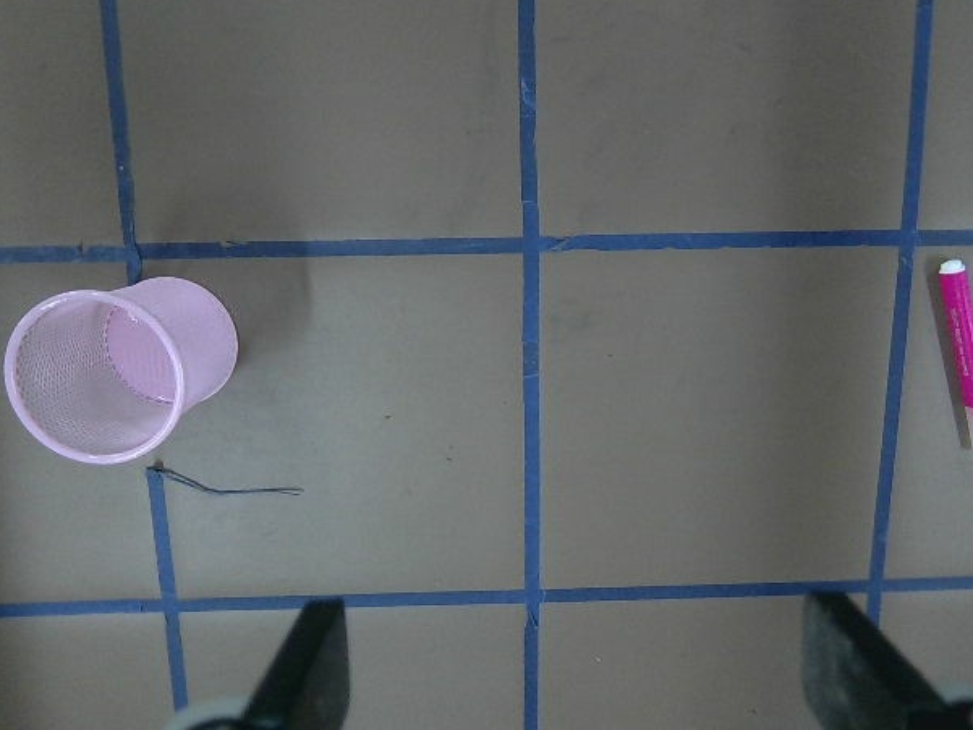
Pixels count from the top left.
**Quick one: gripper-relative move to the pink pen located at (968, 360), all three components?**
right 27.9 cm; up 1.0 cm; forward 32.7 cm

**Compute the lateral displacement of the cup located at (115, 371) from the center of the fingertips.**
left 26.0 cm

